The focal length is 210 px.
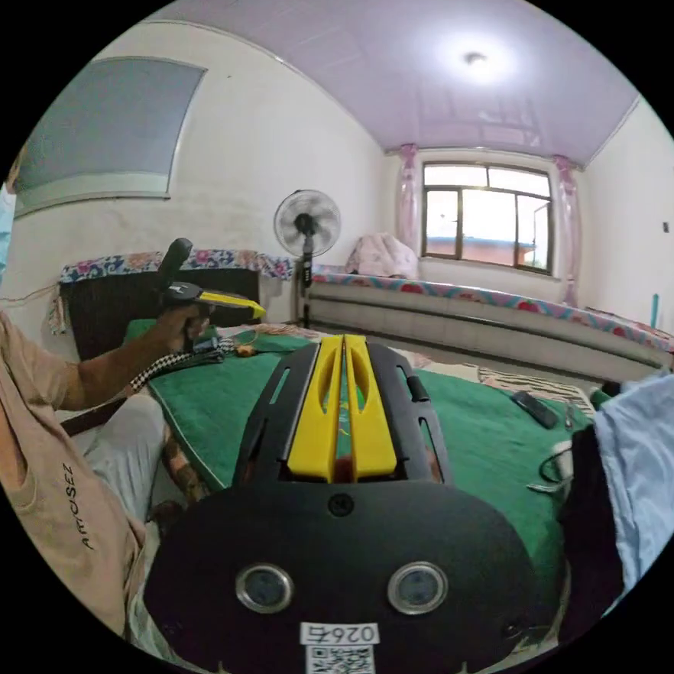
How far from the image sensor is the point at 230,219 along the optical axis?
150.5 centimetres

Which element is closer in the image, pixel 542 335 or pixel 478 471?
pixel 478 471

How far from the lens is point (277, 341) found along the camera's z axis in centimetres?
120.6

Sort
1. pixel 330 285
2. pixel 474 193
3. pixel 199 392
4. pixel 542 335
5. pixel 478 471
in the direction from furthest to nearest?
pixel 474 193 > pixel 330 285 > pixel 542 335 > pixel 199 392 > pixel 478 471

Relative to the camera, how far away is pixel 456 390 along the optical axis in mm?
705

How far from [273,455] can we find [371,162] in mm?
4050

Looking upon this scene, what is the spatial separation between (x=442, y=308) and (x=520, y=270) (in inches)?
97.79

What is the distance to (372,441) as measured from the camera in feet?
0.214

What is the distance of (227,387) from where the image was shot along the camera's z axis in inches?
28.27

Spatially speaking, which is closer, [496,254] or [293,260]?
[293,260]

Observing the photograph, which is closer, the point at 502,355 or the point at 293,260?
the point at 502,355

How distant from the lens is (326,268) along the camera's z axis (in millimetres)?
2548

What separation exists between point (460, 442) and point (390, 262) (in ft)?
8.358

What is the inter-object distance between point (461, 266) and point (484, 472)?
3489mm

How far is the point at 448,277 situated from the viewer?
10.405 feet

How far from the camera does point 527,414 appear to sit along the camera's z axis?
1.730ft

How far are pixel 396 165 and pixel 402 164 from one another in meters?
0.129

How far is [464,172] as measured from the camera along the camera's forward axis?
263.2 cm

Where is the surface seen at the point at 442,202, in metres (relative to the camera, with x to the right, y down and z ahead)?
(1.785, -2.319, 3.008)

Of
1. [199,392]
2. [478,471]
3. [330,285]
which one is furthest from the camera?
[330,285]

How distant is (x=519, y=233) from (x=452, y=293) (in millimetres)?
2729

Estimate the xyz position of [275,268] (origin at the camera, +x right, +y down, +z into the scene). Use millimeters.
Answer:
(-555, -611, 1837)

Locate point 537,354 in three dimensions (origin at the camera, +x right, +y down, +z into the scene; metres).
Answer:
(1.427, 0.115, 1.118)
